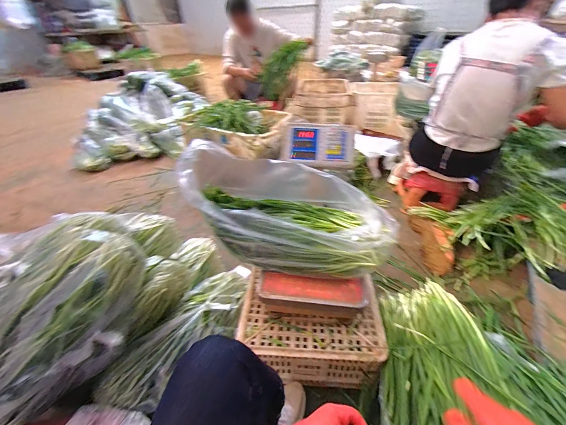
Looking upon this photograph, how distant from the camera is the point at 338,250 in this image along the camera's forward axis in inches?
26.34

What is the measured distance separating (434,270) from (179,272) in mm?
940

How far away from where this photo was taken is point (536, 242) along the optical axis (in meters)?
0.908

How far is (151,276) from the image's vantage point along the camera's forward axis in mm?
723

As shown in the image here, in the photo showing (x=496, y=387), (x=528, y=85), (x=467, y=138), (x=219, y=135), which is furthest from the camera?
(x=219, y=135)

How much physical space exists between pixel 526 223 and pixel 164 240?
134.5cm

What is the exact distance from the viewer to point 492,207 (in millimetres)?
1028

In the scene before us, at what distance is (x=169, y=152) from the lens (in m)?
1.784

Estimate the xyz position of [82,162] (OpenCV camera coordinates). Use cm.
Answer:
(-131.7, -32.6, 165.7)

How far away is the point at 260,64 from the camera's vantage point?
2.084 m

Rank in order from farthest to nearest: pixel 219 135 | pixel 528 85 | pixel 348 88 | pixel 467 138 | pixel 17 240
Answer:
1. pixel 348 88
2. pixel 219 135
3. pixel 467 138
4. pixel 528 85
5. pixel 17 240

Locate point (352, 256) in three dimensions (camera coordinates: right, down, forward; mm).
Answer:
(180, 113, 657)

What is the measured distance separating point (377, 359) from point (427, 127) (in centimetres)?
97.7

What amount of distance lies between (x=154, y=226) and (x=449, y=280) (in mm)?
1128

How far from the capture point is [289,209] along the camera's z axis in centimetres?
74.5

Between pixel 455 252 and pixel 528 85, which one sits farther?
pixel 455 252

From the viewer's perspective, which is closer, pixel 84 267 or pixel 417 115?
pixel 84 267

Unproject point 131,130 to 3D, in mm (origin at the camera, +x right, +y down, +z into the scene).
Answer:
(-1047, -564, 1739)

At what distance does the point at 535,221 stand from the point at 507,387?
0.681 metres

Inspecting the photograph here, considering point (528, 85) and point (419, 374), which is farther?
point (528, 85)

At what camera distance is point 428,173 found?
119.3 centimetres

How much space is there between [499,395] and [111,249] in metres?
0.945

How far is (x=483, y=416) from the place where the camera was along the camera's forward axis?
276 millimetres
